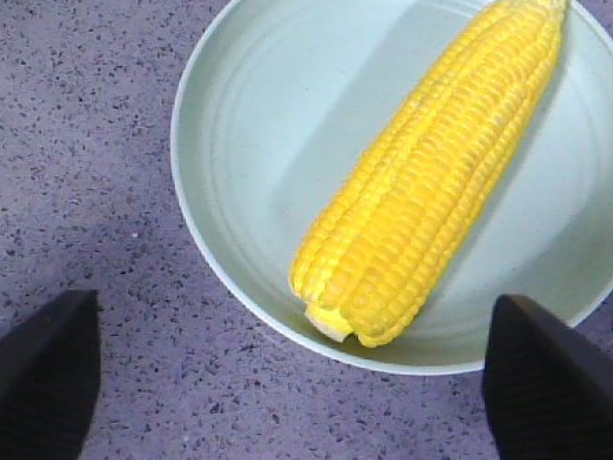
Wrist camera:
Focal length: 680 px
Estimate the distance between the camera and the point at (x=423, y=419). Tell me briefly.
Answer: The point at (x=423, y=419) sits about 274 millimeters away.
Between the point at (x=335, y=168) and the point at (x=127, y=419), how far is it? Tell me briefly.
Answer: About 133 millimeters apart.
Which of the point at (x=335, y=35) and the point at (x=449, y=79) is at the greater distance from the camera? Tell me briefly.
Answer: I think the point at (x=335, y=35).
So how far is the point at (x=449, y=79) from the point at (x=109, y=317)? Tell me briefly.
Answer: Roughly 169 millimeters in a straight line.
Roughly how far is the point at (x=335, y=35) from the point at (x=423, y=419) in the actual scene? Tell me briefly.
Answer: 173 millimeters
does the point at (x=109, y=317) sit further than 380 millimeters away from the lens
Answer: No.
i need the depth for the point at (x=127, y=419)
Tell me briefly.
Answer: Estimated at 273 millimeters.
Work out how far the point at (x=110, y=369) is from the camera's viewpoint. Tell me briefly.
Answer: 279 millimeters from the camera.
